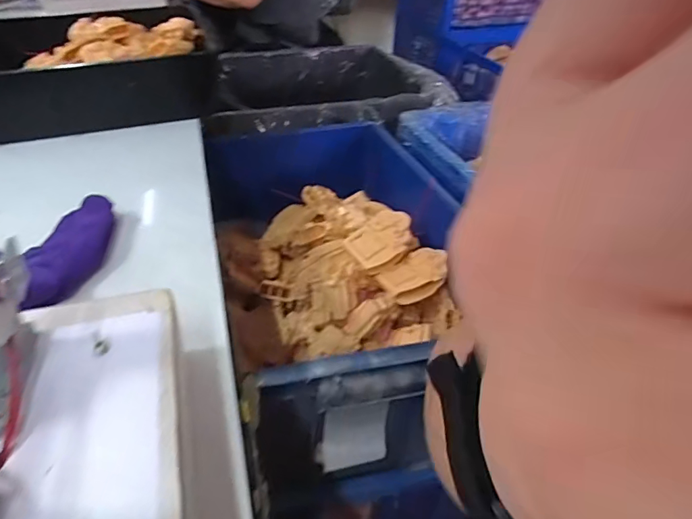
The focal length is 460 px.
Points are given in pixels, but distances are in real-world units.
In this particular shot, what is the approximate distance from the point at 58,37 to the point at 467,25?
7.640 ft

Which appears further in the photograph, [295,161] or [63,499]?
[295,161]

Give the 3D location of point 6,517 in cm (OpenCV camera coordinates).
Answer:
(-14.7, 11.2, 19.3)

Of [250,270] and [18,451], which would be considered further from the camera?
[250,270]

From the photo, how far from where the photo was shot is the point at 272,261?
779mm

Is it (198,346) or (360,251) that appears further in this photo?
(360,251)

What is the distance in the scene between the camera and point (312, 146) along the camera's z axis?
83.4 cm

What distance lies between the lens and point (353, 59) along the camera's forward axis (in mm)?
1267

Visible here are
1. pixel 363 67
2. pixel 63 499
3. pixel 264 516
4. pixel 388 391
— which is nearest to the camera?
pixel 63 499

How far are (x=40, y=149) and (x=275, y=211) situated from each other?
0.43 m

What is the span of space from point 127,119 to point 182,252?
0.32 meters

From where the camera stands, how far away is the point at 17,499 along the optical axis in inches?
7.88

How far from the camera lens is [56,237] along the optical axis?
16.34 inches

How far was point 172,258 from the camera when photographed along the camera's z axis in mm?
443

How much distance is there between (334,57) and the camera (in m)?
1.24

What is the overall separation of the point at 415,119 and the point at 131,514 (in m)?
0.82

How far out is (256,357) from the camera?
2.150 feet

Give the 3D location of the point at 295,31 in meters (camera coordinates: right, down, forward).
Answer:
(-0.151, -0.690, 1.319)

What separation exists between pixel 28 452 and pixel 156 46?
0.70 m

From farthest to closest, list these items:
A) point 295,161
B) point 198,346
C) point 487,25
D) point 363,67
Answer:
1. point 487,25
2. point 363,67
3. point 295,161
4. point 198,346

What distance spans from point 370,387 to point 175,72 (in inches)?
19.07

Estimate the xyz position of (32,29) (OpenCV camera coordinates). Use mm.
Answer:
(-564, -413, 713)

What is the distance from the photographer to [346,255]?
0.70 meters
